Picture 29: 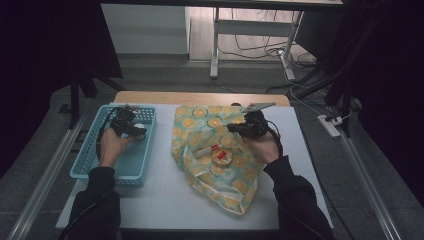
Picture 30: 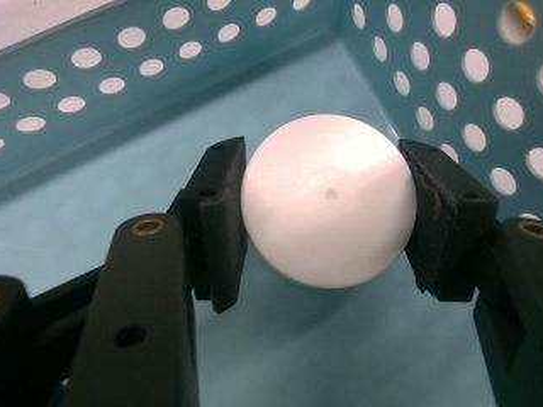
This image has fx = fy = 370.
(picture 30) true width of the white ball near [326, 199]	4.1 cm.
